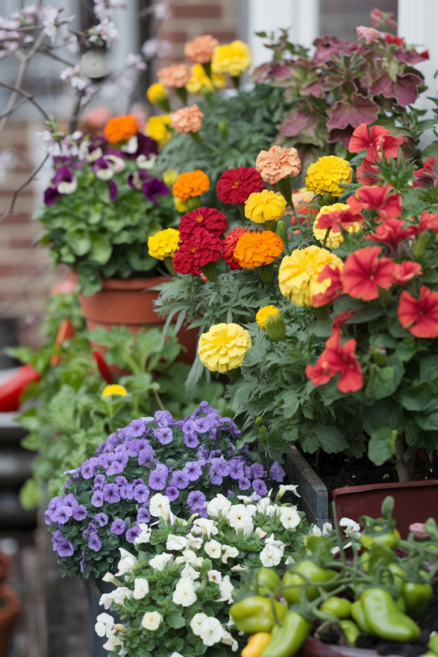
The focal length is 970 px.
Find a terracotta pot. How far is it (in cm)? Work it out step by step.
Pixel: (133, 308)
Endpoints: (80, 294), (197, 336)
Size in pixels = √((197 − 80)² + (336 − 294)²) = 124 px
Actual size ≈ 24.7 cm
Distance = focal length × actual size / size in pixels = 970 × 24.7 / 124 = 193.2 cm
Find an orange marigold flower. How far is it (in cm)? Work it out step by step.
Pixel: (257, 248)
Endpoints: (234, 255), (281, 242)
Size in pixels = √((281 − 234)² + (255 − 242)²) = 49 px
Actual size ≈ 6.7 cm
Distance = focal length × actual size / size in pixels = 970 × 6.7 / 49 = 132.6 cm
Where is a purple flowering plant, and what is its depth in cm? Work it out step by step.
Pixel: (145, 474)
Endpoints: (52, 534), (238, 439)
Size in pixels = √((238 − 52)² + (534 − 439)²) = 209 px
Actual size ≈ 28.4 cm
Distance = focal length × actual size / size in pixels = 970 × 28.4 / 209 = 131.8 cm
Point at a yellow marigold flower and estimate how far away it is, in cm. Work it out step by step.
Pixel: (305, 273)
Endpoints: (284, 296), (327, 250)
Size in pixels = √((327 − 284)² + (296 − 250)²) = 63 px
Actual size ≈ 7.3 cm
Distance = focal length × actual size / size in pixels = 970 × 7.3 / 63 = 112.4 cm
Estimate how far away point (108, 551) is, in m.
1.28
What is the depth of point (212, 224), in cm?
137.1
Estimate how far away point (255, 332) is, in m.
1.31
